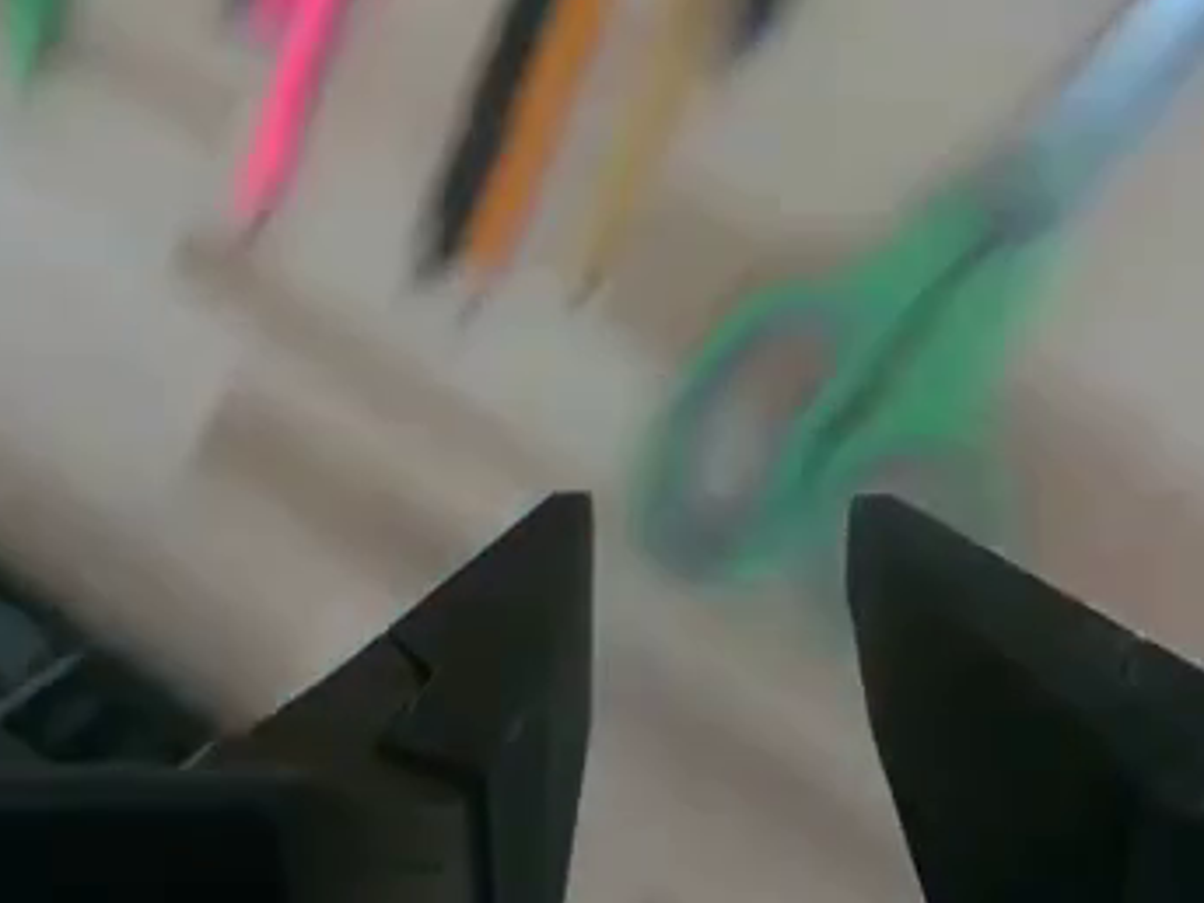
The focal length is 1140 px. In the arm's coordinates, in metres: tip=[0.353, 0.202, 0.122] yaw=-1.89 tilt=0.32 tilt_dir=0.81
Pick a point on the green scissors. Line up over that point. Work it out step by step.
Green scissors: pixel (880, 341)
Going straight down, the gripper lands at: (850, 297)
Gap right in the image ≈ 0.006 m
Gap up in the image ≈ -0.008 m
Image right, in the arm's axes = (cos(yaw), sin(yaw)) = (cos(-1.89), sin(-1.89)) = (-0.314, -0.949)
Image up, in the arm's axes = (-sin(yaw), cos(yaw)) = (0.949, -0.314)
Move = gap right × image right + gap up × image up = 0.006 × (-0.314, -0.949) + (-0.008) × (0.949, -0.314) = (-0.009, -0.003) m
Goal = tip + move = (0.353, 0.202) + (-0.009, -0.003) = (0.344, 0.199) m
Distance to move = √((-0.009)² + (-0.003)²) = 0.009 m
Lined up already (within 0.02 m)? 0.009 < 0.02, so yes
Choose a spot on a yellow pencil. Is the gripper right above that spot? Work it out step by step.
Yellow pencil: pixel (694, 26)
Going straight down, the gripper lands at: (850, 297)
Gap right in the image ≈ -0.035 m
Gap up in the image ≈ 0.054 m
Image right, in the arm's axes = (cos(yaw), sin(yaw)) = (cos(-1.89), sin(-1.89)) = (-0.314, -0.949)
Image up, in the arm's axes = (-sin(yaw), cos(yaw)) = (0.949, -0.314)
Move = gap right × image right + gap up × image up = -0.035 × (-0.314, -0.949) + 0.054 × (0.949, -0.314) = (0.062, 0.016) m
Goal = tip + move = (0.353, 0.202) + (0.062, 0.016) = (0.415, 0.218) m
Distance to move = √(0.062² + 0.016²) = 0.064 m
Lined up (within 0.02 m)? 0.064 ≥ 0.02, so no
